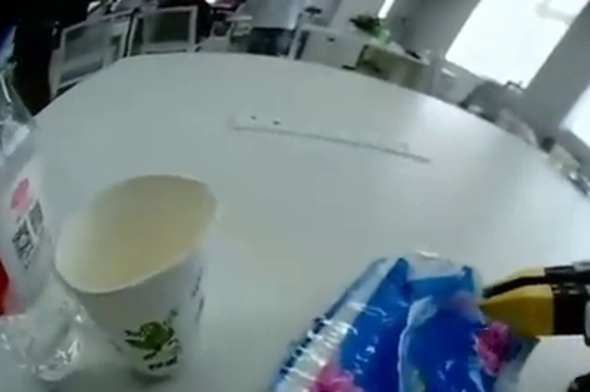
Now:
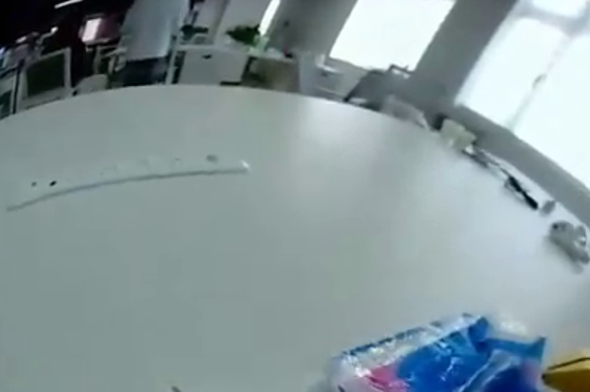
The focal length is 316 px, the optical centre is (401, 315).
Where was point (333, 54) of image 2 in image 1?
[449, 57]
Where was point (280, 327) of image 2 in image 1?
[474, 258]
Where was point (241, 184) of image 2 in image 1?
[429, 170]
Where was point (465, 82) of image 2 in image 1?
[573, 108]
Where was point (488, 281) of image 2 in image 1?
hidden
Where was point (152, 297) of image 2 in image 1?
[399, 221]
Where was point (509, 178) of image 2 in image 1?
out of view
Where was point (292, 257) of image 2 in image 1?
[472, 225]
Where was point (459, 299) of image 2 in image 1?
hidden
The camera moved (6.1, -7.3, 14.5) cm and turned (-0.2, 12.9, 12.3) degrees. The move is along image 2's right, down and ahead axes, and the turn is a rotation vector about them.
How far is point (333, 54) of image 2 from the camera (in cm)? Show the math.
Match in image 1: (449, 57)
Lens distortion: too large to triangulate
Depth by eye ≈ 302.8 cm
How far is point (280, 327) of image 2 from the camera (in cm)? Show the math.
Match in image 1: (474, 258)
Lens distortion: too large to triangulate
Depth by eye ≈ 17.7 cm
